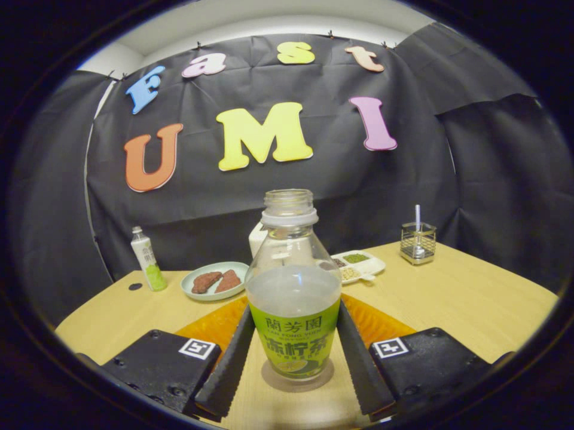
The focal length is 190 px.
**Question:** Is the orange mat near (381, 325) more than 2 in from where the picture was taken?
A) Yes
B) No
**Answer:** A) Yes

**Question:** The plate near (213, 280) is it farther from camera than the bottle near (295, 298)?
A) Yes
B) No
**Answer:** A) Yes

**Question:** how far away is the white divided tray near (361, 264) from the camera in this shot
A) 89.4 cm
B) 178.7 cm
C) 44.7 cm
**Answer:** C) 44.7 cm

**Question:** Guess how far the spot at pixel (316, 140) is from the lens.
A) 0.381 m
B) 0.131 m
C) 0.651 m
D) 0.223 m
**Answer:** C) 0.651 m

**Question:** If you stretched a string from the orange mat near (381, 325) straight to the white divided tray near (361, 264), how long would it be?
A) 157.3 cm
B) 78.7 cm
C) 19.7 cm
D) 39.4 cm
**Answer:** D) 39.4 cm

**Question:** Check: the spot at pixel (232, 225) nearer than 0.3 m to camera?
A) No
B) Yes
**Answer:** A) No

